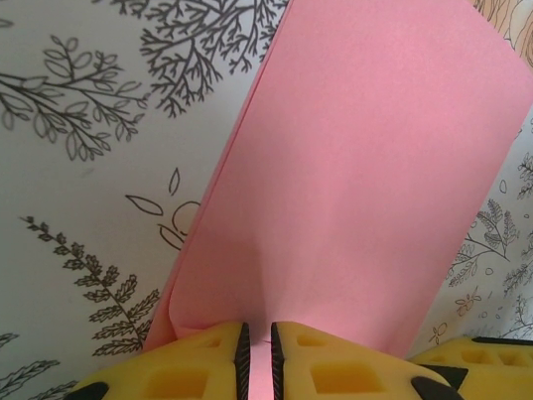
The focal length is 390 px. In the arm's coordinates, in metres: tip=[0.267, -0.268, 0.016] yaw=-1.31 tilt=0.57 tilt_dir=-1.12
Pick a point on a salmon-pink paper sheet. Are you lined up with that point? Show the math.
Salmon-pink paper sheet: pixel (389, 101)
Spot straight below the gripper: (255, 332)
Error right in the picture ≈ 0.039 m
Error up in the picture ≈ 0.053 m
Picture right, in the arm's axes = (cos(yaw), sin(yaw)) = (cos(-1.31), sin(-1.31)) = (0.258, -0.966)
Picture up, in the arm's axes = (-sin(yaw), cos(yaw)) = (0.966, 0.258)
Move = error right × picture right + error up × picture up = 0.039 × (0.258, -0.966) + 0.053 × (0.966, 0.258) = (0.061, -0.024) m
Goal = tip + move = (0.267, -0.268) + (0.061, -0.024) = (0.328, -0.292) m
Length of the move = √(0.061² + (-0.024)²) = 0.066 m
Lined up (within 0.02 m)? 0.066 ≥ 0.02, so no
